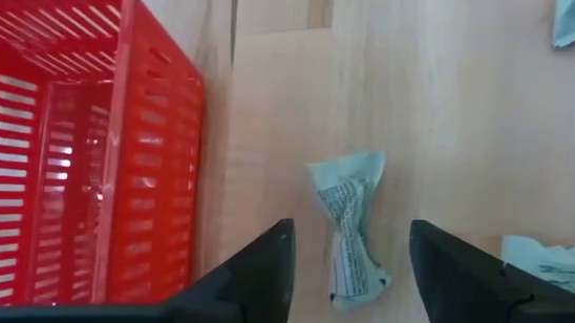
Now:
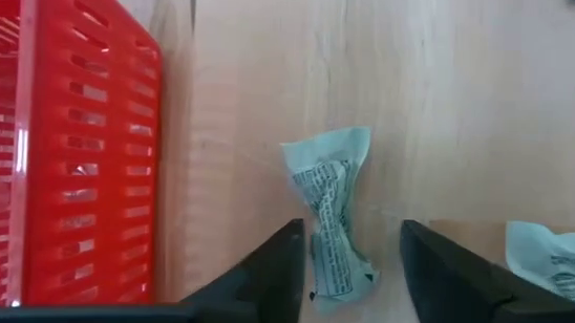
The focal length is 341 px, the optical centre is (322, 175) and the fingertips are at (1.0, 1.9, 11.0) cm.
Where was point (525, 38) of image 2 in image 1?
[518, 78]
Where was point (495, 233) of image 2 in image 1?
[493, 244]
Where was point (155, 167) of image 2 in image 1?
[196, 181]
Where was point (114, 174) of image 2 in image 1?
[167, 188]
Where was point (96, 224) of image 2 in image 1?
[152, 231]
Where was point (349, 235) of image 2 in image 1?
[366, 244]
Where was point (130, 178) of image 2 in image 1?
[178, 191]
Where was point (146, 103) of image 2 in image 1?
[191, 125]
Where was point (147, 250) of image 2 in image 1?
[186, 253]
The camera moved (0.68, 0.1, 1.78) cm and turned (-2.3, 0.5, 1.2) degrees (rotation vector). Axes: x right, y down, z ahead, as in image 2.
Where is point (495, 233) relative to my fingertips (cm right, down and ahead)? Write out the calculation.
Match in image 1: (493, 244)
Lens distortion: small
Without the rotation = (493, 244) rotated by (2.3, -0.5, -1.2) degrees = (489, 226)
Disparity in y = 226 - 233 = -7 px, too small to triangulate
Estimated depth ≈ 10.4 cm
Right of the camera = (x - centre x) · depth / focal length = (495 - 322) · 10.4 / 341 = 5.3 cm
Down from the camera = (y - centre y) · depth / focal length = (233 - 175) · 10.4 / 341 = 1.8 cm
Offset = (right, down, depth) - fingertips = (5.3, 1.8, 10.4) - (1.0, 1.9, 11.0) = (4.3, -0.1, -0.6) cm
If I closed now, would that point be between the fingertips? maybe
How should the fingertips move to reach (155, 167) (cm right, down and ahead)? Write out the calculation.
Match in image 1: (196, 181)
Lens distortion: small
Without the rotation = (196, 181) rotated by (2.3, -0.5, -1.2) degrees = (193, 170)
Disparity in x = 193 - 155 = 38 px
Pixels from centre = 193 - 322 = -129 px
Depth = (focal length · move right - pixels from centre · move ahead) / disparity = (341 · 0.68 - (-129) · 1.78) / 38 = (231.88 - (-229.62)) / 38 = 461.5 / 38 = 12.1 cm
Right of the camera = (x - centre x) · depth / focal length = (155 - 322) · 12.1 / 341 = -5.9 cm
Down from the camera = (y - centre y) · depth / focal length = (167 - 175) · 12.1 / 341 = -0.3 cm
Offset = (right, down, depth) - fingertips = (-5.9, -0.3, 12.1) - (1.0, 1.9, 11.0) = (-6.9, -2.2, 1.1) cm
If I closed now, would that point be between the fingertips? no
